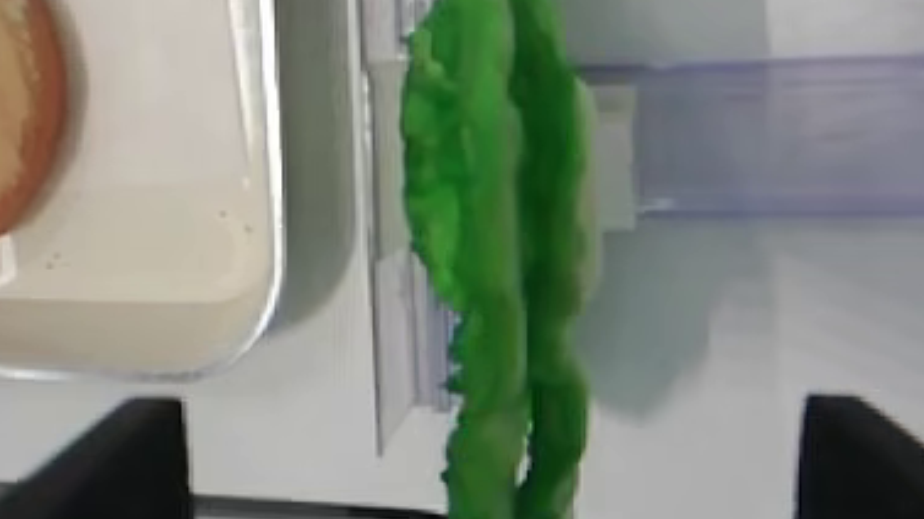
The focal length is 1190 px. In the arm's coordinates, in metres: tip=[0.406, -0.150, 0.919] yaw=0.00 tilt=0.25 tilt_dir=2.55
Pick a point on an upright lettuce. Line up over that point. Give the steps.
Upright lettuce: pixel (503, 182)
Going straight down, the gripper lands at: (530, 393)
Error right in the picture: about -0.003 m
Error up in the picture: about 0.026 m
Picture right, in the arm's axes = (cos(yaw), sin(yaw)) = (cos(0.00), sin(0.00)) = (1.000, 0.000)
Picture up, in the arm's axes = (-sin(yaw), cos(yaw)) = (0.000, 1.000)
Move = error right * picture right + error up * picture up = -0.003 * (1.000, 0.000) + 0.026 * (0.000, 1.000) = (-0.003, 0.026) m
Target = tip + move = (0.406, -0.150) + (-0.003, 0.026) = (0.403, -0.124) m
Distance to move = sqrt((-0.003)^2 + 0.026^2) = 0.026 m
Lined up already (within 0.02 m)? 0.026 >= 0.02, so no
